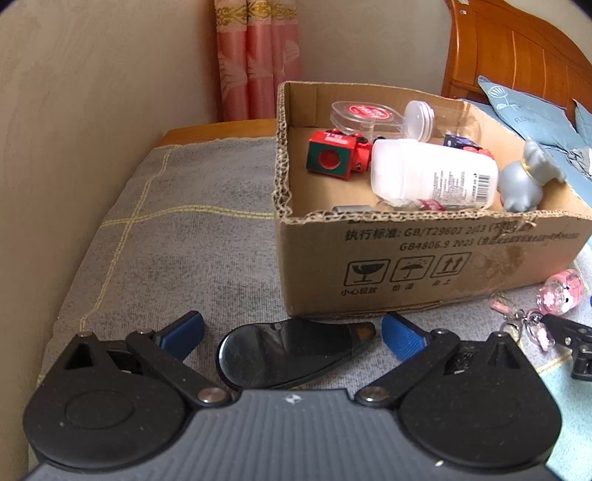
[request] Depth reading at point <210, 241>? Tell me briefly.
[reply] Maybe 19.6 cm.
[request] Depth reading at point <188, 91>? Tell me briefly.
[reply] Maybe 43.7 cm.
[request] Depth reading at point <250, 24>? Tell me briefly.
[reply] Maybe 44.3 cm.
[request] Depth reading at point <125, 221>? Tell me briefly.
[reply] Maybe 21.7 cm.
[request] Depth reading at point <70, 257>? Tell me briefly.
[reply] Maybe 18.3 cm.
